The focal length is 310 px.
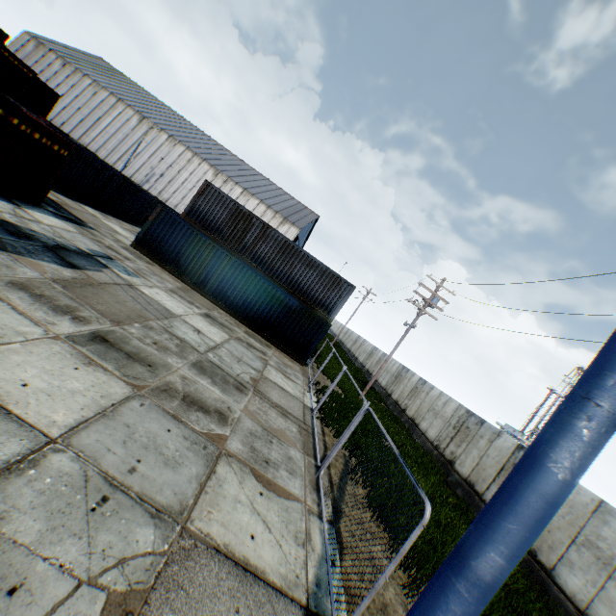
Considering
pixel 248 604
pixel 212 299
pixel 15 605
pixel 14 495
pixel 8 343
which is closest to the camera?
pixel 15 605

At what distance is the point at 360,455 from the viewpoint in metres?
10.7

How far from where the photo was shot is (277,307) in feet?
59.5

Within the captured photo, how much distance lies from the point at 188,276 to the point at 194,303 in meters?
3.41

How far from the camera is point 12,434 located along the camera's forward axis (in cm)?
369

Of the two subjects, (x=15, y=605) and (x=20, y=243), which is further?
(x=20, y=243)

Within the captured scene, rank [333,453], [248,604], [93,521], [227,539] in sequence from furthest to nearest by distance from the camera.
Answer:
[333,453] → [227,539] → [248,604] → [93,521]

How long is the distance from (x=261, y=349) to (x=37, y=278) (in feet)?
31.0

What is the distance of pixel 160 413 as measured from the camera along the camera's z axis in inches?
229

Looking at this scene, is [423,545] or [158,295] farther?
[158,295]

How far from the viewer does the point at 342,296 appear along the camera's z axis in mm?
20703

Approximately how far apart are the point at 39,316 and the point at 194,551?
542cm

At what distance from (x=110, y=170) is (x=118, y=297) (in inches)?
671

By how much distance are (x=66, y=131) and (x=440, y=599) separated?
194ft

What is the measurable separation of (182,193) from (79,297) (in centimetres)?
4078

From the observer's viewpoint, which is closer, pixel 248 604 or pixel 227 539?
pixel 248 604

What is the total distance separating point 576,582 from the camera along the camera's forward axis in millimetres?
8953

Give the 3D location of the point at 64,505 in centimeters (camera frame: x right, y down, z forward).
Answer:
(-266, 215, 335)

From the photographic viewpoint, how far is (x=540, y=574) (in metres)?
9.77

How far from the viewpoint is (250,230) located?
20.4 m

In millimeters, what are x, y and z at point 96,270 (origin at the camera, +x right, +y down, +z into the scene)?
(-7245, -1271, 10562)

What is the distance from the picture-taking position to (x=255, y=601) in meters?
3.75

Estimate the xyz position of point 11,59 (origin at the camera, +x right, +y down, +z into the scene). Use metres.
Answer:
(-25.11, -21.04, 26.05)
